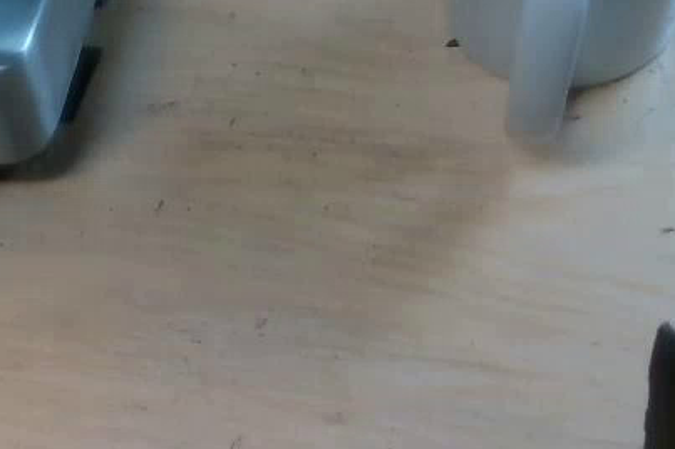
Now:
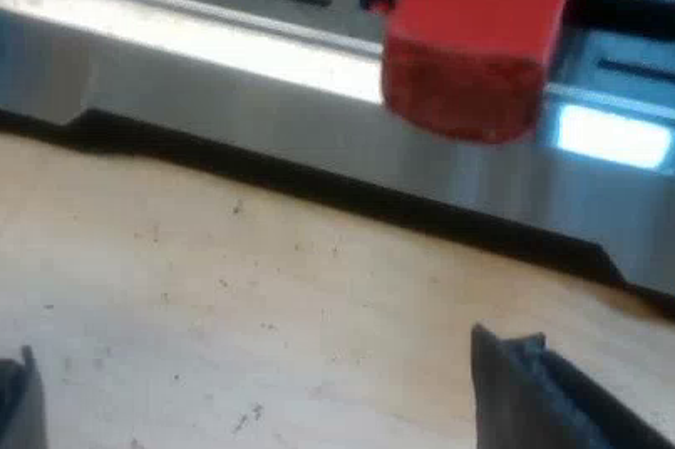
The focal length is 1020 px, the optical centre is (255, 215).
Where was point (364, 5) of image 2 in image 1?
out of view
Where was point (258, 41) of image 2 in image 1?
out of view
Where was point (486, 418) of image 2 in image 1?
on the gripper
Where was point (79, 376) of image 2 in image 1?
out of view
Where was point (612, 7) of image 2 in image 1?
out of view
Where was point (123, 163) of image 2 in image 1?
out of view
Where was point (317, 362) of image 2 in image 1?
out of view
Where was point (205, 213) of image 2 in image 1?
out of view
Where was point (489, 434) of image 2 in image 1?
on the gripper
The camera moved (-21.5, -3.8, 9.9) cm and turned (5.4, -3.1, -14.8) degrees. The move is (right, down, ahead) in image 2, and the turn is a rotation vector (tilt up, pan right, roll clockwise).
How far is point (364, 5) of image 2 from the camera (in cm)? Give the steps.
In image 1: out of view, so can't triangulate
Depth by eye: about 28.8 cm
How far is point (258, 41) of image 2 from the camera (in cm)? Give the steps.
In image 1: out of view, so can't triangulate
Depth by eye: about 28.0 cm
